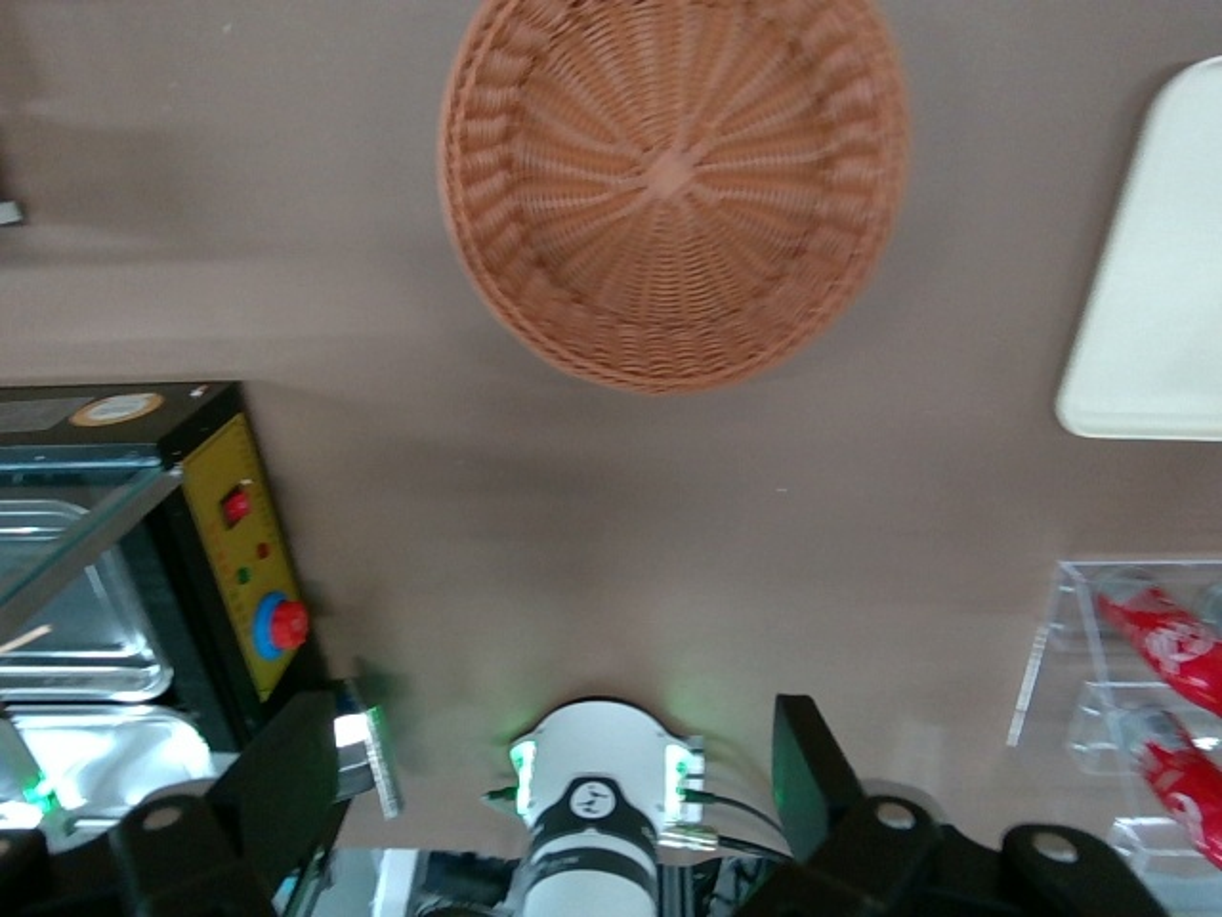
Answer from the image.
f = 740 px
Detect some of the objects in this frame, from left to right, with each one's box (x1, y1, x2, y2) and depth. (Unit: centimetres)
silver metal tray: [0, 499, 172, 701], 60.5 cm
black and yellow machine: [0, 382, 328, 751], 52.6 cm
silver metal tray: [10, 705, 218, 848], 66.7 cm
round wicker basket: [439, 0, 907, 394], 51.5 cm
white plastic tray: [1058, 57, 1222, 439], 56.7 cm
red bottle: [1096, 567, 1222, 716], 55.9 cm
red bottle: [1121, 709, 1222, 869], 56.1 cm

